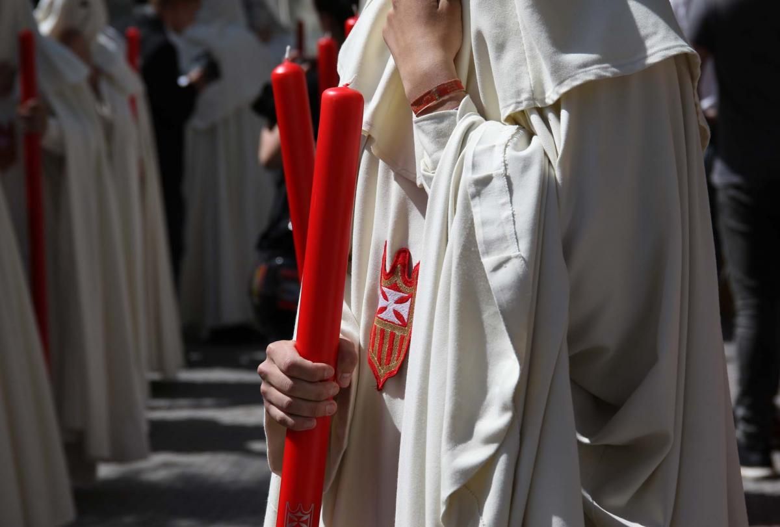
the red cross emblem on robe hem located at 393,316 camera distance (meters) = 2.0
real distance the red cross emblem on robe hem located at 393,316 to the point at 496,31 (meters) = 0.3
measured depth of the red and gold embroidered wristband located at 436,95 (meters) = 1.9
